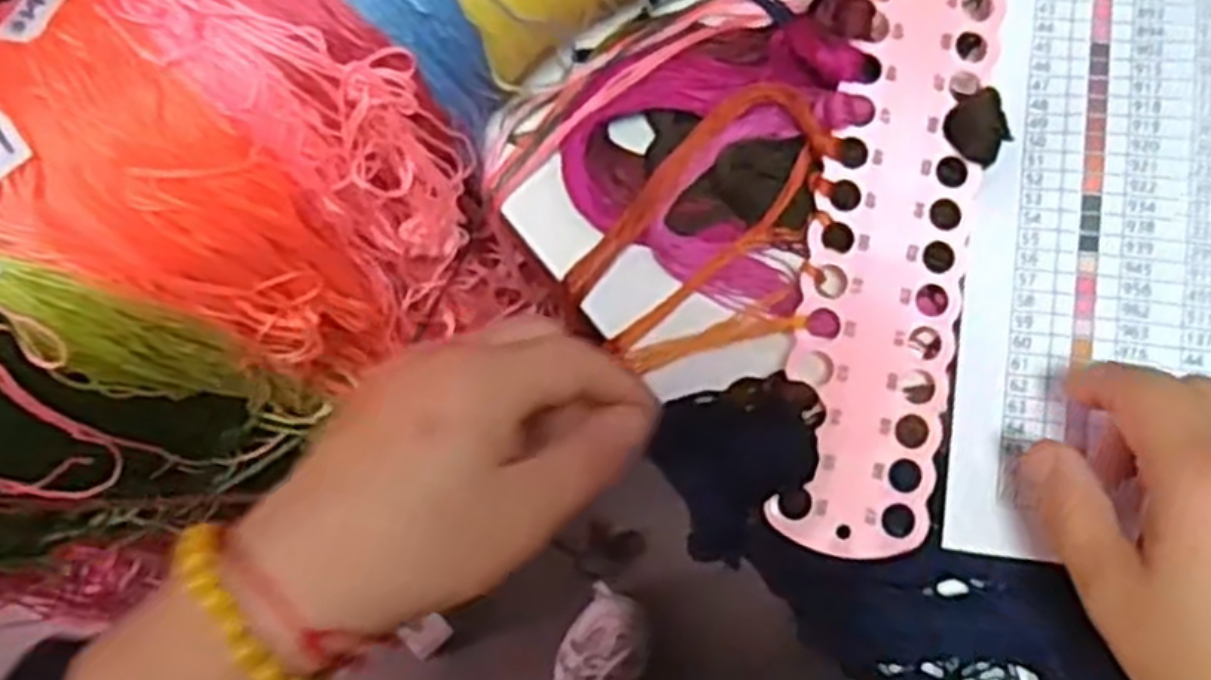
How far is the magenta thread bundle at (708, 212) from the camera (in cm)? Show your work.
Opposite edges: (815, 19), (707, 296)
True span ≈ 10.8 cm
Span in the image = √((815 - 707)² + (296 - 19)²) = 297 px
Focal length ≈ 1080 px
Depth = focal length × true span / span in the image = 1080 × 10.8 / 297 = 39.3 cm
